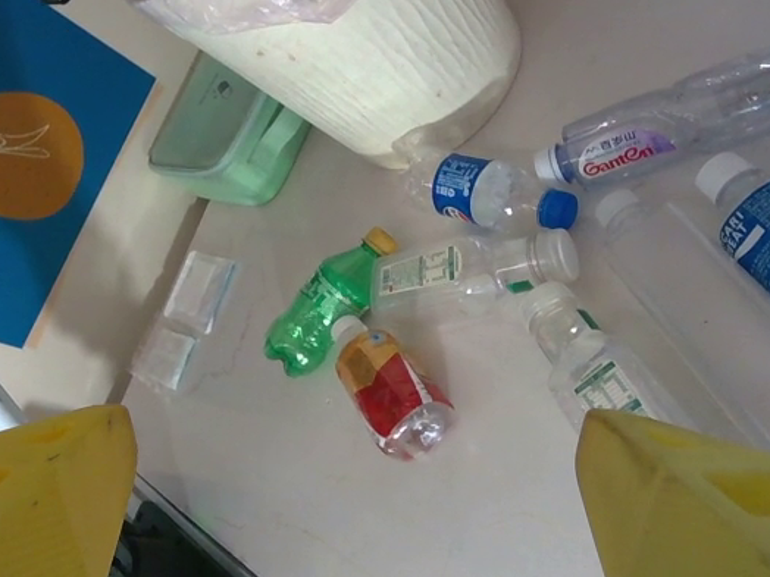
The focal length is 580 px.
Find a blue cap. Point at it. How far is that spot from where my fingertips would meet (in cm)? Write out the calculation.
Where the fingertips would meet: at (356, 435), depth ≈ 9.4 cm
Blue cap: at (559, 207), depth ≈ 43.5 cm
Ahead = object depth - fingertip depth = 43.5 - 9.4 = 34.1 cm
Right of the fingertips ≈ 15.8 cm
Down from the fingertips ≈ -5.0 cm
Distance = sqrt(ahead^2 + right^2 + down^2) = sqrt(34.1^2 + 15.8^2 + (-5.0)^2) = 37.9 cm
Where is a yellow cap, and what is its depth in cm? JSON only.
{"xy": [378, 240], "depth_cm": 53.1}
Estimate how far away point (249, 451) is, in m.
0.582
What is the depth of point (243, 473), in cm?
57.4
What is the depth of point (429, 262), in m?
0.459
